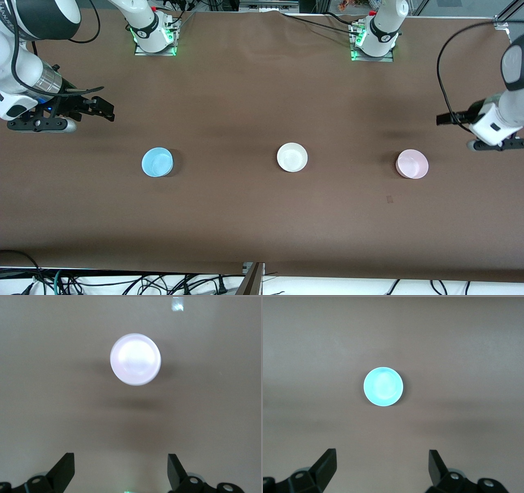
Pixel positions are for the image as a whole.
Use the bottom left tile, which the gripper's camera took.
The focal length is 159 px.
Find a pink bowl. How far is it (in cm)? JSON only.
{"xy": [135, 359], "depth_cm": 41.7}
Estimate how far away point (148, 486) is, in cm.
57.9
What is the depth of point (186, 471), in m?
0.541
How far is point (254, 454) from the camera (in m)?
0.496
